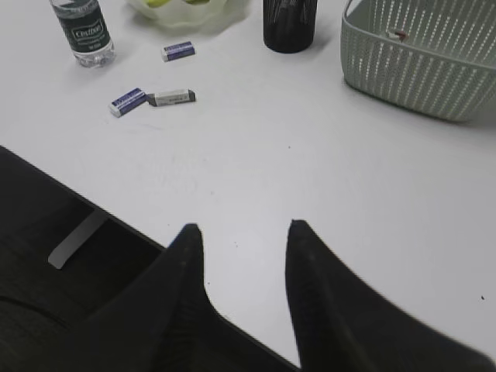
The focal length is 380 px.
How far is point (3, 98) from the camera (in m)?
0.529
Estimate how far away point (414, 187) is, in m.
0.406
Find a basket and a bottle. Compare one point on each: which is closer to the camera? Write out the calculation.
Basket: pixel (436, 73), depth ≈ 41.7 cm
Bottle: pixel (81, 19), depth ≈ 50.5 cm
Comparison: 41.7 < 50.5
Closer: basket
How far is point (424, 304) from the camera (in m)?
0.329
